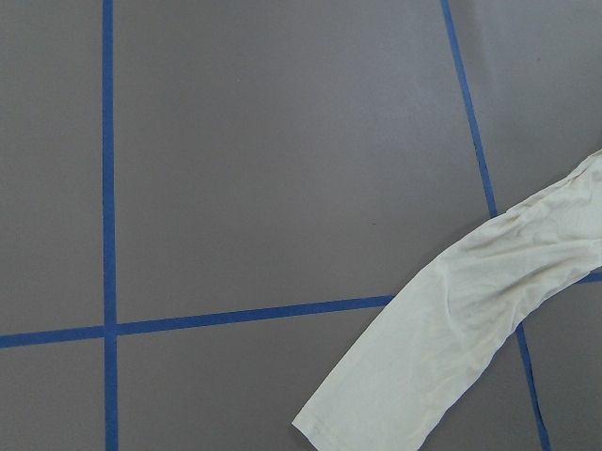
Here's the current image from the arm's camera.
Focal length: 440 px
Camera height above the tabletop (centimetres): 41
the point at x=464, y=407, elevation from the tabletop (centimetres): 0
